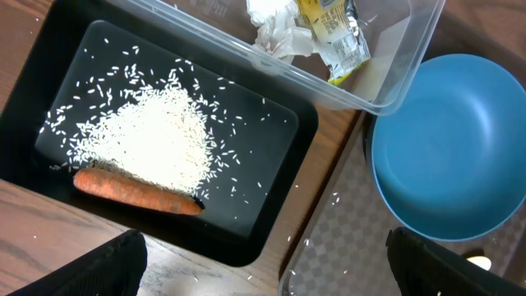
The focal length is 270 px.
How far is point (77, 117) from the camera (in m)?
0.28
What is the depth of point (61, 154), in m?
0.28
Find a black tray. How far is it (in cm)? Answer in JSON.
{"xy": [223, 237], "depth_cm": 30.3}
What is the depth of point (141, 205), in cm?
27.2
